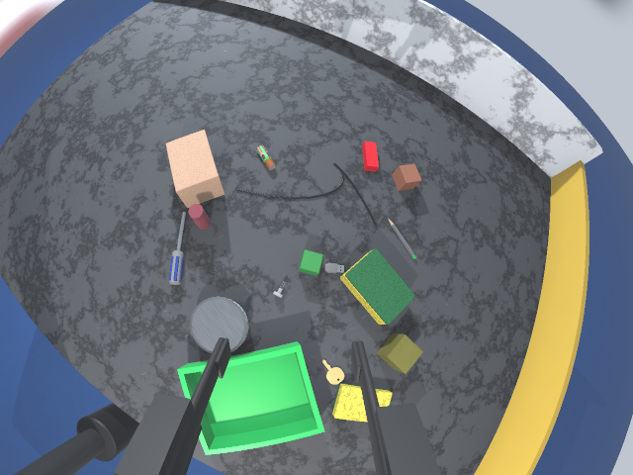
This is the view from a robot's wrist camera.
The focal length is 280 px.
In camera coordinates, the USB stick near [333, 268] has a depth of 0.441 metres.
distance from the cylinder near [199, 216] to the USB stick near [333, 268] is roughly 0.222 metres
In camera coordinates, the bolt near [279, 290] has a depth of 0.418 metres.
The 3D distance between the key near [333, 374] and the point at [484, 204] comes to 0.473 metres.
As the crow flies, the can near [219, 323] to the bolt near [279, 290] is 0.104 metres.
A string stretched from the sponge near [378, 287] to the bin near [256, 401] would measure 0.259 metres.
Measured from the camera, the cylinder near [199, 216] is 0.382 metres away.
